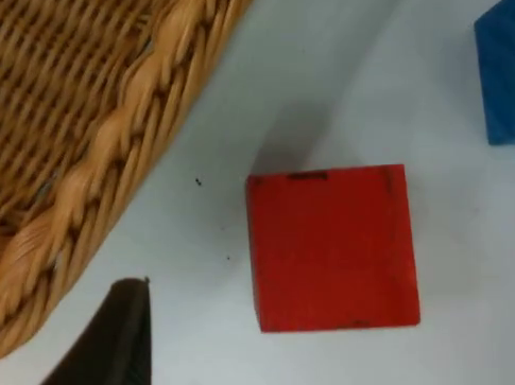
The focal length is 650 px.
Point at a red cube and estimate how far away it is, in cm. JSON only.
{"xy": [332, 247], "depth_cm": 19.8}
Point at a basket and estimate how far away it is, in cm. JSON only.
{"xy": [148, 99], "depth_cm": 19.2}
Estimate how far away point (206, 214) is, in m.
0.251
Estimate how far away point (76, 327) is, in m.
0.252
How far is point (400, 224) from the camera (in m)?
0.198
